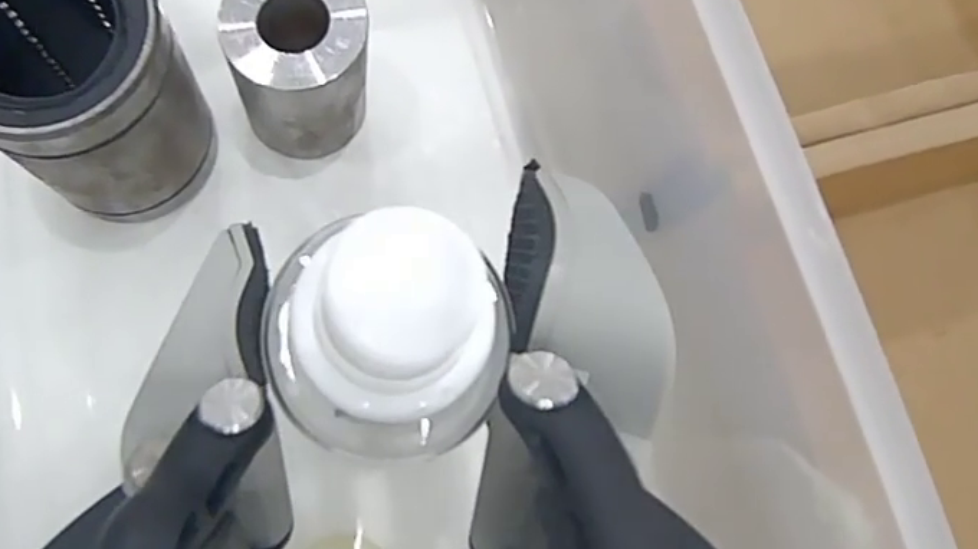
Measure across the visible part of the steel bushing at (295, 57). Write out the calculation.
True size ≈ 3.6 cm
Endpoints: (221, 53), (367, 61)
Apparent size = sqrt((367 - 221)^2 + (61 - 53)^2) = 146 px
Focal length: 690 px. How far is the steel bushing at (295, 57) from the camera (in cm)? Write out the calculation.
Distance = focal length * true size / apparent size = 690 * 3.6 / 146 = 17.0 cm
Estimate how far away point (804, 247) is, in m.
0.117
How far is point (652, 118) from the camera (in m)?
0.152
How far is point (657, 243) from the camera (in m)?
0.161
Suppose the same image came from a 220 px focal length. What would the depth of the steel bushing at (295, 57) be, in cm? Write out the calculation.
Distance = focal length * true size / apparent size = 220 * 3.6 / 146 = 5.4 cm
